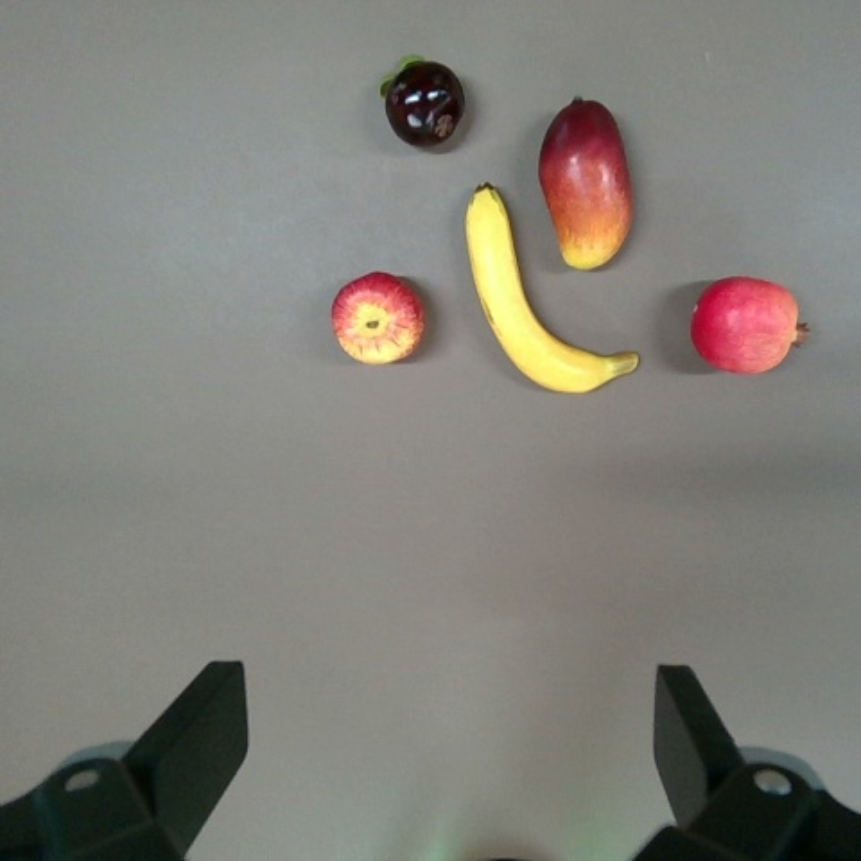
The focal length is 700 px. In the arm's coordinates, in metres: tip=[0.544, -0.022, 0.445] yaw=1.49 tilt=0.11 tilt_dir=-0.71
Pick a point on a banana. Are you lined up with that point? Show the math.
Banana: pixel (556, 366)
Spot straight below the gripper: (516, 417)
Offset right in the picture ≈ 0.035 m
Offset up in the picture ≈ 0.047 m
Picture right, in the arm's axes = (cos(yaw), sin(yaw)) = (cos(1.49), sin(1.49)) = (0.081, 0.997)
Picture up, in the arm's axes = (-sin(yaw), cos(yaw)) = (-0.997, 0.081)
Move = offset right × picture right + offset up × picture up = 0.035 × (0.081, 0.997) + 0.047 × (-0.997, 0.081) = (-0.044, 0.039) m
New position = tip + move = (0.544, -0.022) + (-0.044, 0.039) = (0.500, 0.017) m
Length of the move = √((-0.044)² + 0.039²) = 0.059 m
Lined up (within 0.02 m)? 0.059 ≥ 0.02, so no
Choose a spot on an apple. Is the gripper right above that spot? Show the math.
Apple: pixel (377, 309)
Spot straight below the gripper: (516, 417)
Offset right in the picture ≈ -0.103 m
Offset up in the picture ≈ 0.095 m
Picture right, in the arm's axes = (cos(yaw), sin(yaw)) = (cos(1.49), sin(1.49)) = (0.081, 0.997)
Picture up, in the arm's axes = (-sin(yaw), cos(yaw)) = (-0.997, 0.081)
Move = offset right × picture right + offset up × picture up = -0.103 × (0.081, 0.997) + 0.095 × (-0.997, 0.081) = (-0.103, -0.095) m
New position = tip + move = (0.544, -0.022) + (-0.103, -0.095) = (0.441, -0.117) m
Length of the move = √((-0.103)² + (-0.095)²) = 0.140 m
Lined up (within 0.02 m)? 0.140 ≥ 0.02, so no
